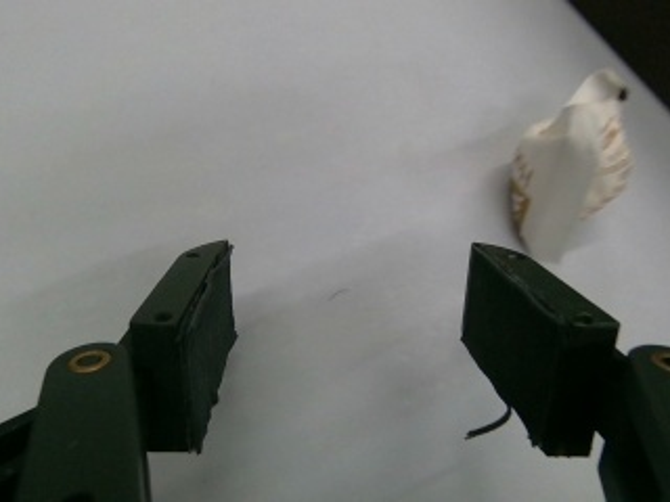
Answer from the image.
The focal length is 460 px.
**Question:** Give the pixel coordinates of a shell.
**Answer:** (x=570, y=166)

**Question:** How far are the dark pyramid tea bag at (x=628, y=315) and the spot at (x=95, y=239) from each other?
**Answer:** Can't see any dark pyramid tea bag.

